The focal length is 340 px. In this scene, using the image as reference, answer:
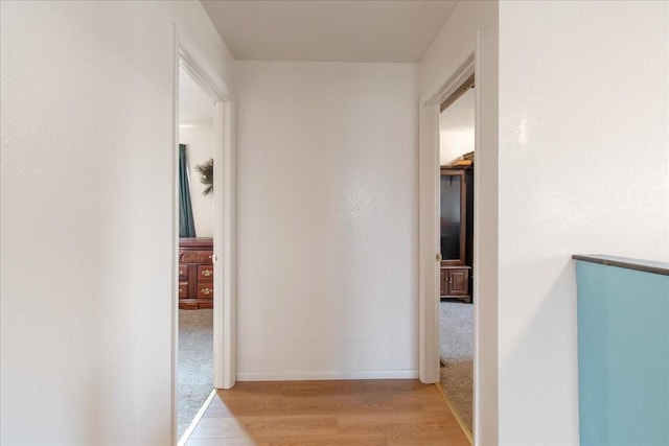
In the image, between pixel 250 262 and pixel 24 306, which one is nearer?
pixel 24 306

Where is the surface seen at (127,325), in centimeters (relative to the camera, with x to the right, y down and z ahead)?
(-75, 37, 124)

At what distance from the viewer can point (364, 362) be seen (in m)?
2.65

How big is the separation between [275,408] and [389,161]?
6.25 ft

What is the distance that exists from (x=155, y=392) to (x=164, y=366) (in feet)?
0.36

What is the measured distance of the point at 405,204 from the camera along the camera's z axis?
104 inches

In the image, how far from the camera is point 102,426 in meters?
1.12

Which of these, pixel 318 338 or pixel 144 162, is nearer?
pixel 144 162

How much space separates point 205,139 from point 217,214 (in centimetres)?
302

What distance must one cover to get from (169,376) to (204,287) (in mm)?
2971

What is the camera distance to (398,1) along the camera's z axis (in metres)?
1.91

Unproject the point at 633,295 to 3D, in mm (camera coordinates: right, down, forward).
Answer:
(1153, 278, 1327)

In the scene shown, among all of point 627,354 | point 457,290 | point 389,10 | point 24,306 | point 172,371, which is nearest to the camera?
point 24,306

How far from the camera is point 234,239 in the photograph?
2547 millimetres

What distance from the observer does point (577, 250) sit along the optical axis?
1560 mm

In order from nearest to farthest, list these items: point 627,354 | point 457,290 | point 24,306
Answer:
point 24,306, point 627,354, point 457,290

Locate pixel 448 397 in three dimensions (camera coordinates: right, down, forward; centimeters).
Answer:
(79, 121, 238)

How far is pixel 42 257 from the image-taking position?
34.2 inches

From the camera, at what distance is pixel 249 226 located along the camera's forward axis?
8.57ft

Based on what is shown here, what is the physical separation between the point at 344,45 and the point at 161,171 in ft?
5.14

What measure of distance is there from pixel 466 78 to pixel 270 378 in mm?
2459

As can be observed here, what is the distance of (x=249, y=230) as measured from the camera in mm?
2611

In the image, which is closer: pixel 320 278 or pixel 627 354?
pixel 627 354
